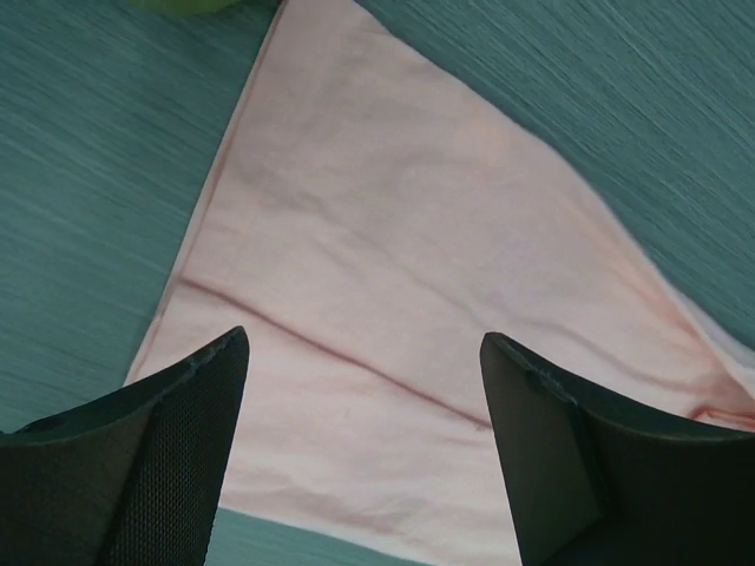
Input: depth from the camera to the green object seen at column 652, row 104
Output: 28.7 cm
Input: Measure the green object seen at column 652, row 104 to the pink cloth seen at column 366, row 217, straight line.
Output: 19.4 cm
